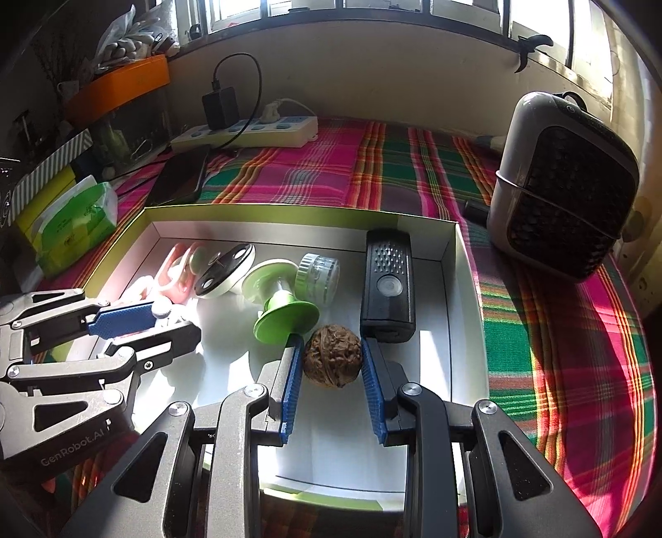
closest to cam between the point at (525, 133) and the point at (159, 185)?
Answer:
The point at (525, 133)
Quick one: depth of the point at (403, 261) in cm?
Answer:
Approx. 13.6 centimetres
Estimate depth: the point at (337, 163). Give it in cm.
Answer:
Approx. 26.7 centimetres
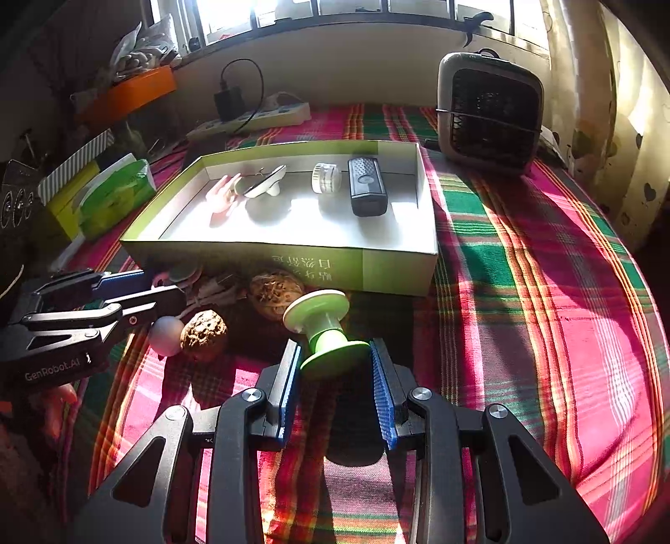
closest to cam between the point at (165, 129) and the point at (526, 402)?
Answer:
The point at (526, 402)
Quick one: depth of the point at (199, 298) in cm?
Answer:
Approx. 14.7 centimetres
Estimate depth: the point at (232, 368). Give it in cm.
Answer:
Approx. 12.9 centimetres
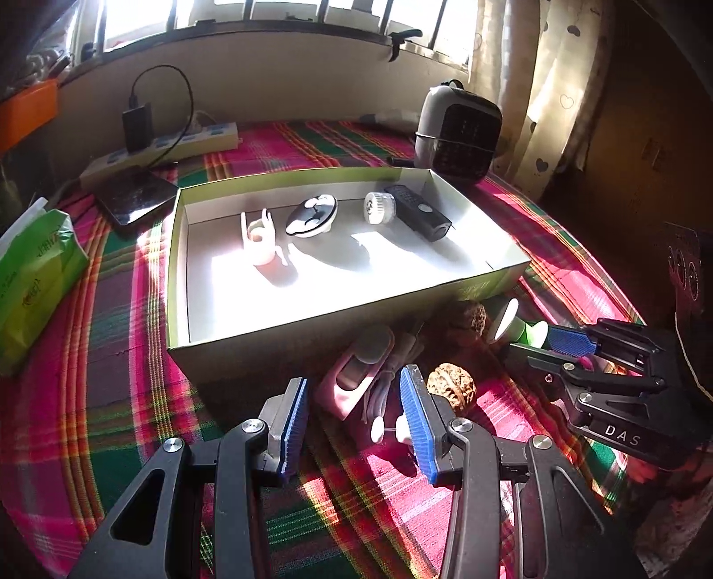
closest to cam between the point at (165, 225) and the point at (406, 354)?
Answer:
The point at (406, 354)
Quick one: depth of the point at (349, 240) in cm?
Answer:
Approx. 20.8 centimetres
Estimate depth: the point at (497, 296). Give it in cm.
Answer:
Approx. 20.0 centimetres
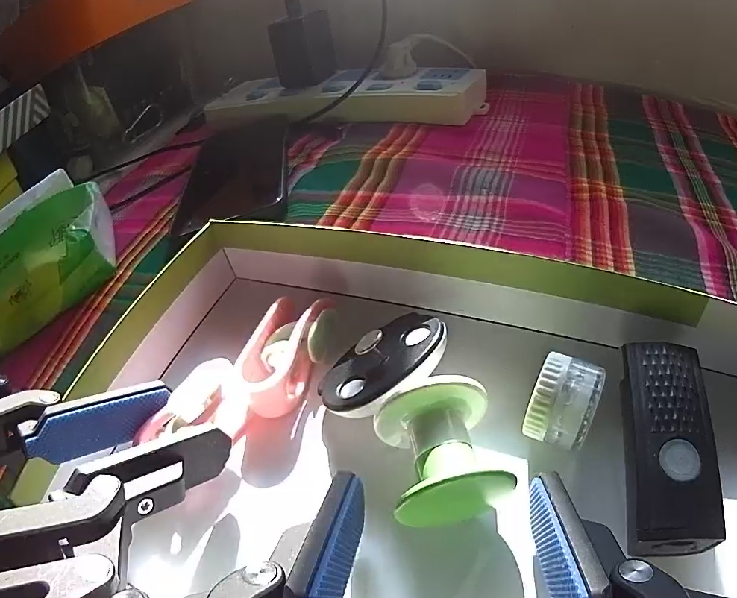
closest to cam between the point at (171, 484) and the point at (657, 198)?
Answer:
The point at (171, 484)
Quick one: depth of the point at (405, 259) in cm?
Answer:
Approx. 16.8 centimetres
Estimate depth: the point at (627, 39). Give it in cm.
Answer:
Approx. 33.1 centimetres
